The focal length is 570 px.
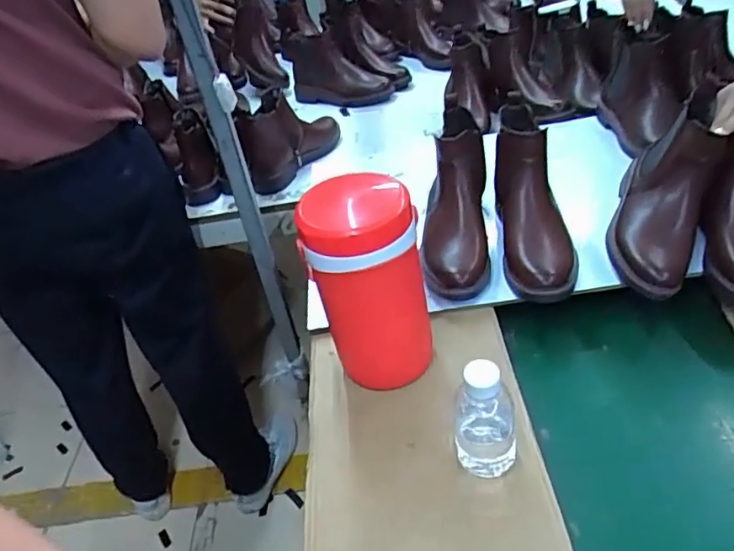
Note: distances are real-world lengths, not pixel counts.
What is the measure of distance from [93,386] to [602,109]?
3.818 ft

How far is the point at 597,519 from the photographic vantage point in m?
0.554

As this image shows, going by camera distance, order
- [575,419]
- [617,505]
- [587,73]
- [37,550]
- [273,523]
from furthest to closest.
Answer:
[273,523]
[587,73]
[575,419]
[617,505]
[37,550]

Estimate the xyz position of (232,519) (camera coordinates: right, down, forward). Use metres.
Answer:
(-0.333, 0.604, 1.410)

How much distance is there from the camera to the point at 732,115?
69.9 cm

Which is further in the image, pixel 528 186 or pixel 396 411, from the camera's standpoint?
pixel 528 186

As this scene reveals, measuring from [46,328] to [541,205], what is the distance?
2.987 feet

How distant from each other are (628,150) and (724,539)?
703 millimetres

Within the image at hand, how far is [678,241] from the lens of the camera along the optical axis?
71.9 cm

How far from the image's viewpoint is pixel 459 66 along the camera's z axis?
1180mm

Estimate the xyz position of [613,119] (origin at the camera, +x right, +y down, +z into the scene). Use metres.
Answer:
(0.471, -0.299, 1.088)

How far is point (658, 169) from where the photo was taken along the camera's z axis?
2.437ft

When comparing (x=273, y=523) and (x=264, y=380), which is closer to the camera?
(x=264, y=380)

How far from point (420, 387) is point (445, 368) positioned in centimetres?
3.8

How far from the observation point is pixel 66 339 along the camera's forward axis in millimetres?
1092

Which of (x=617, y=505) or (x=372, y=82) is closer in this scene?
(x=617, y=505)

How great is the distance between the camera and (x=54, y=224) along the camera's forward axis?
91.0cm

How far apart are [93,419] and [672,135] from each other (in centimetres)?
122.0

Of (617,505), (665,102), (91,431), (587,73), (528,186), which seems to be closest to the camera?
(617,505)

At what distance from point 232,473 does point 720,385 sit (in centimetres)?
111.7

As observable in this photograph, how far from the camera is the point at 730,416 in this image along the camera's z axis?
621 millimetres

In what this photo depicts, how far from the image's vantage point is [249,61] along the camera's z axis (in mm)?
1661

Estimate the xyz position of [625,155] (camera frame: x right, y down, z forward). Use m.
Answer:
(0.466, -0.216, 1.024)
